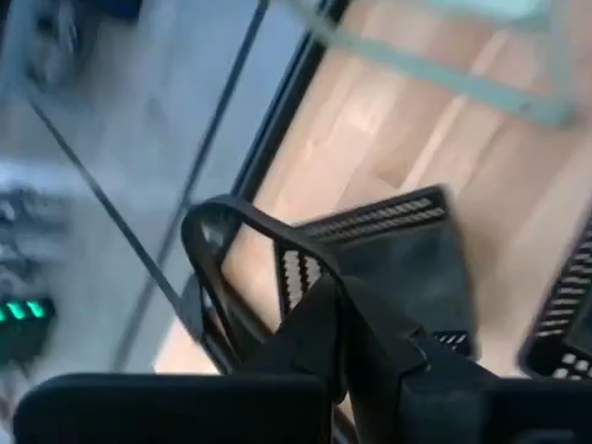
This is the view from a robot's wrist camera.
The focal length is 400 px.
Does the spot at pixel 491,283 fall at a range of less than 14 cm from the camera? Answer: nope
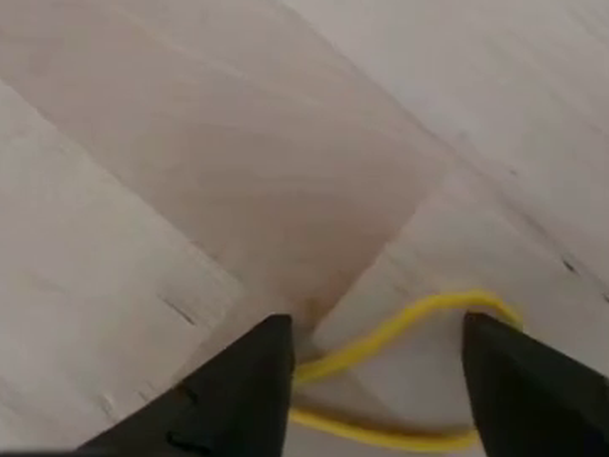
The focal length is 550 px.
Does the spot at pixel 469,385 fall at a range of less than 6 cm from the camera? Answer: nope
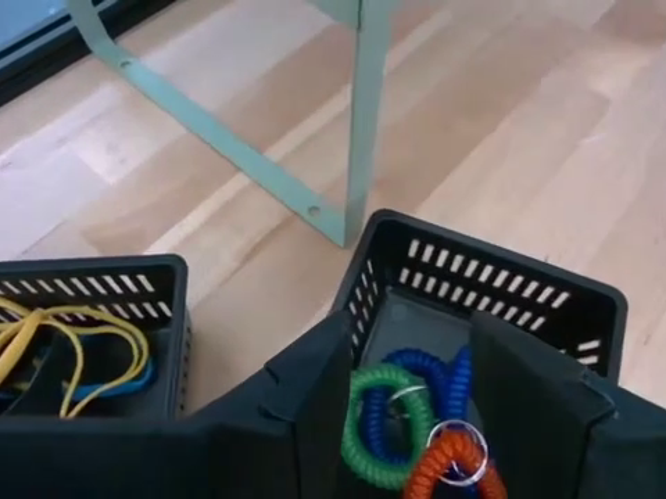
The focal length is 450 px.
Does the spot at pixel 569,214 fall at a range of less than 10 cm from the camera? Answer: nope
